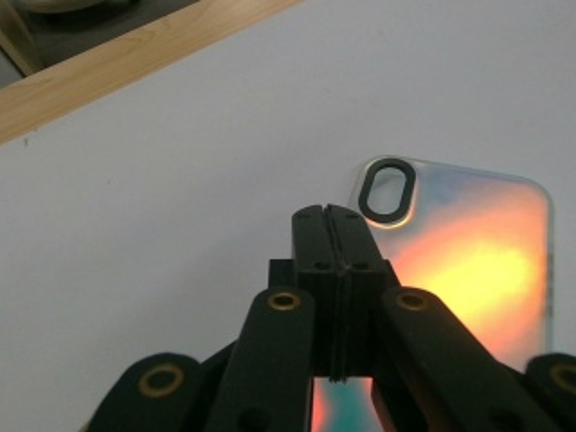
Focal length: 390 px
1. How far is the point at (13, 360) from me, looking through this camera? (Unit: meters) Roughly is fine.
About 0.15 meters
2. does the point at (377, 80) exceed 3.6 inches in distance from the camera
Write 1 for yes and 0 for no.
1
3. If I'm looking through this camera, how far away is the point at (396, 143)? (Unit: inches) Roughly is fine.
About 7 inches
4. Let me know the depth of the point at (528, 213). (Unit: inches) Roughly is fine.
About 6 inches
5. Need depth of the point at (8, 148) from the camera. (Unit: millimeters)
About 214 millimeters
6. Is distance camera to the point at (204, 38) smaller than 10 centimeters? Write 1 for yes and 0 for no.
0
